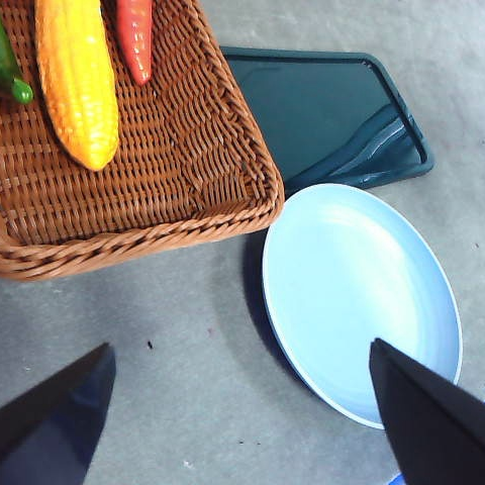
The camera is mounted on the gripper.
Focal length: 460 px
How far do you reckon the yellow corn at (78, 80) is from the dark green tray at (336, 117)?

28.4 cm

